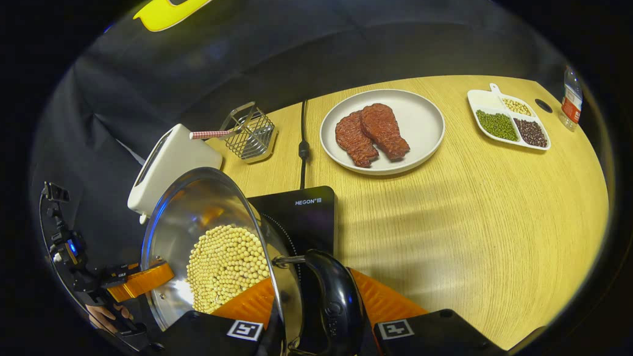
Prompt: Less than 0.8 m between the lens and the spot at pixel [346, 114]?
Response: Yes

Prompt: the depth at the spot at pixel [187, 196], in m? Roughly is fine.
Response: 0.21

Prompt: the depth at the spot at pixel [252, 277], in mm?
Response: 169

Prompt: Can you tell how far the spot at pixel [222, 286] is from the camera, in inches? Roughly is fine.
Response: 7

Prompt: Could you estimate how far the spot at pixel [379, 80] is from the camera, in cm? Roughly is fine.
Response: 41

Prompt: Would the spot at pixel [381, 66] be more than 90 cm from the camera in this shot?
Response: No

